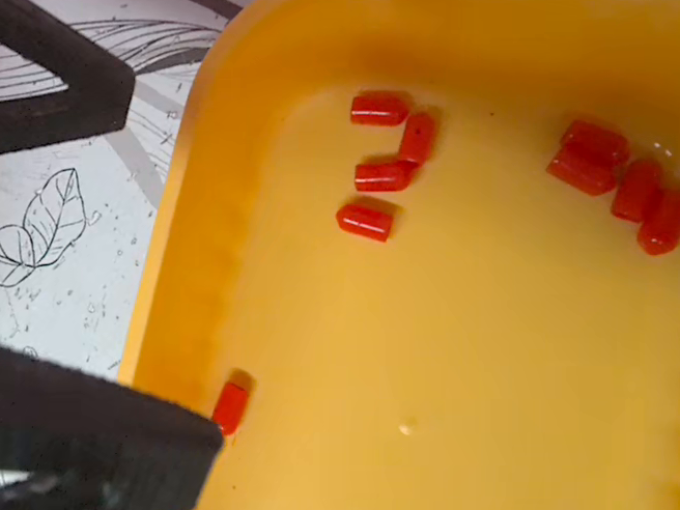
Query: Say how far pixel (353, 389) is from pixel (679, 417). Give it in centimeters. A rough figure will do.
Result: 9 cm
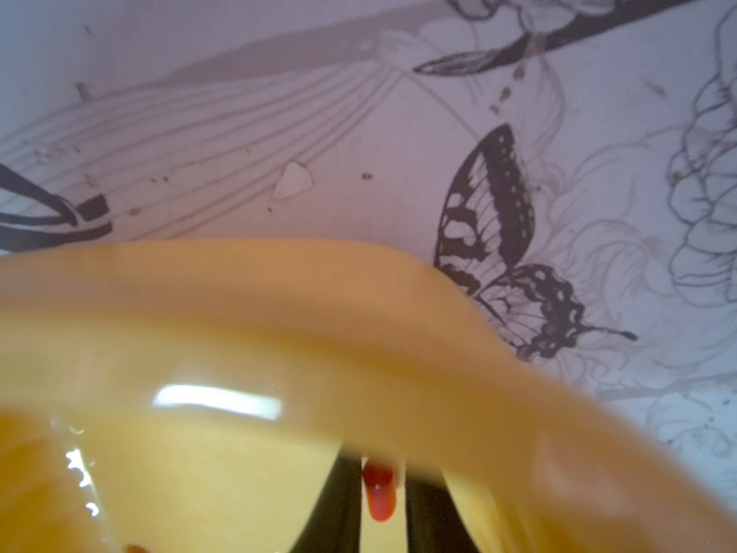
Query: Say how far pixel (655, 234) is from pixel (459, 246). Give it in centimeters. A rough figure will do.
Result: 5 cm
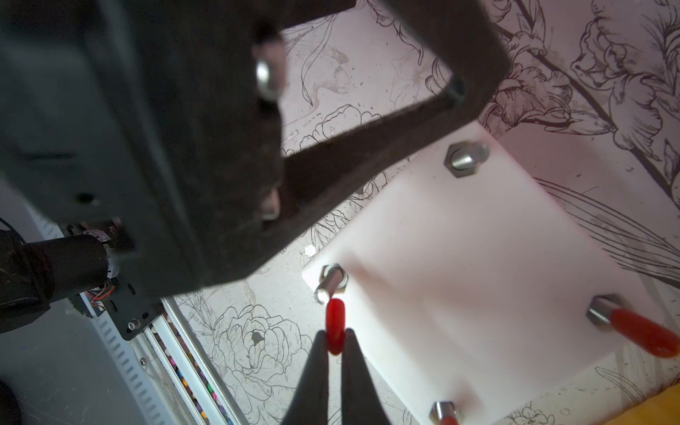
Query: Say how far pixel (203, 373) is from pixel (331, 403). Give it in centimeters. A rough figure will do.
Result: 16 cm
